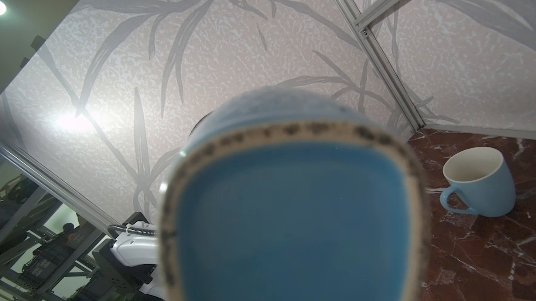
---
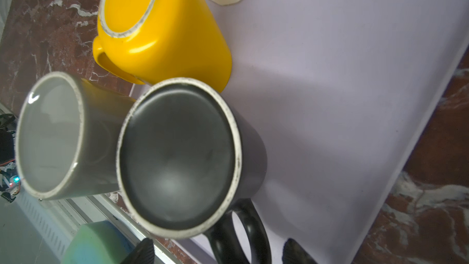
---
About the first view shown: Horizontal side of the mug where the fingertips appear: left
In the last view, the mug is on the left.
